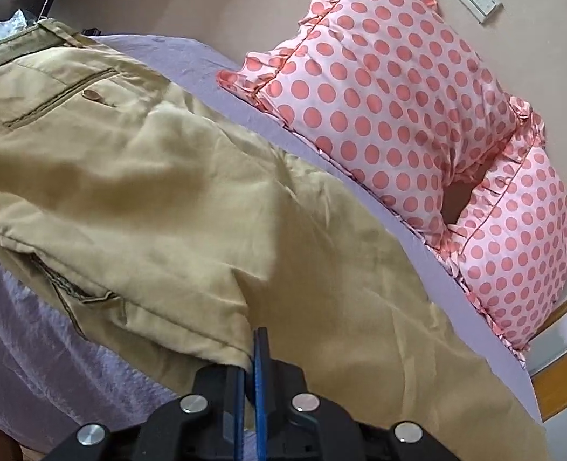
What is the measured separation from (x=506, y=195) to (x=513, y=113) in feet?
0.588

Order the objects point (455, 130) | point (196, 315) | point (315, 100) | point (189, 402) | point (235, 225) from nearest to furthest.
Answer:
point (189, 402)
point (196, 315)
point (235, 225)
point (315, 100)
point (455, 130)

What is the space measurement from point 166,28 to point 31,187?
650 mm

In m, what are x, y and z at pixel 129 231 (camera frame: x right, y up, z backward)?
(-0.061, 0.001, -0.122)

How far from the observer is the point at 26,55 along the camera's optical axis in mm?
158

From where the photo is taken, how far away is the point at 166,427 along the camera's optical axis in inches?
2.42

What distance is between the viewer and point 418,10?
464 millimetres

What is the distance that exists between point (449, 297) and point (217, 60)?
53.1cm

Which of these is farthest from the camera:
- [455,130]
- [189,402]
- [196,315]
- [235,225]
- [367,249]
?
[455,130]

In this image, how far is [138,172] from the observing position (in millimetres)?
147

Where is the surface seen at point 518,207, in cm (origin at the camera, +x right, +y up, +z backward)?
(49.6, 5.8, -56.8)

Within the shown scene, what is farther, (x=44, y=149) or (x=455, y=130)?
(x=455, y=130)

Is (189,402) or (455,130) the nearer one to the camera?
(189,402)

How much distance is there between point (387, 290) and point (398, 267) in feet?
0.107

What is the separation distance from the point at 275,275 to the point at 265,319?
0.025 m

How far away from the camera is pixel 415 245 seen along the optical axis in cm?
50.3

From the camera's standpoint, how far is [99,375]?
120 mm

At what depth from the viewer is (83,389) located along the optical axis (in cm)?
12.9

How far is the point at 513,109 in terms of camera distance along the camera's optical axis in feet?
1.809

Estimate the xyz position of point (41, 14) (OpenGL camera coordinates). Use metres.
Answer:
(-0.443, 0.436, -0.404)

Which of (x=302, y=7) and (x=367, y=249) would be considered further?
(x=302, y=7)

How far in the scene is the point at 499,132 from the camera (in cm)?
56.0

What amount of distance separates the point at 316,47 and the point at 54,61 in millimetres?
390
